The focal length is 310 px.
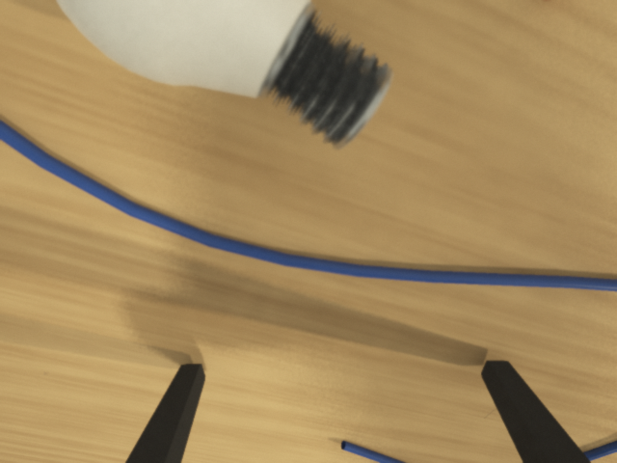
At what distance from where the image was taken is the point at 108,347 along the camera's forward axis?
112 mm

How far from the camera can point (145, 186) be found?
8.1 cm

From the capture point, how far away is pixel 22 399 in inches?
5.06

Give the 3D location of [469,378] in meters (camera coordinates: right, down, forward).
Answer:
(0.062, 0.057, 0.120)

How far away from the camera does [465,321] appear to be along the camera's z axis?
10.5 cm

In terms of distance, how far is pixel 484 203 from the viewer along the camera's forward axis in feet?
0.272

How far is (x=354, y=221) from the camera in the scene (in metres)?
0.086

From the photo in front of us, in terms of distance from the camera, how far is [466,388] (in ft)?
0.405

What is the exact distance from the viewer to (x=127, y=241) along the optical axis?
8.9 centimetres

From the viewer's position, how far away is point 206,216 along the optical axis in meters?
0.085
